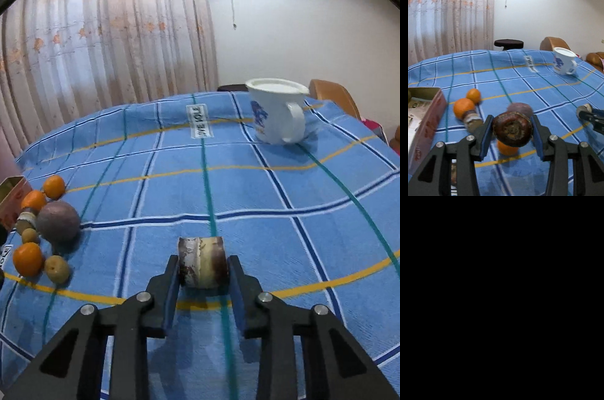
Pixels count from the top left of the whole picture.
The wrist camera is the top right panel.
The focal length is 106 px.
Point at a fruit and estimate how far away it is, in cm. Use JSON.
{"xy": [521, 109], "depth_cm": 17.3}
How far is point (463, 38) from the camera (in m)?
1.365
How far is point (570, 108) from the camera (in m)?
0.236
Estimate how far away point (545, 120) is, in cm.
20.6
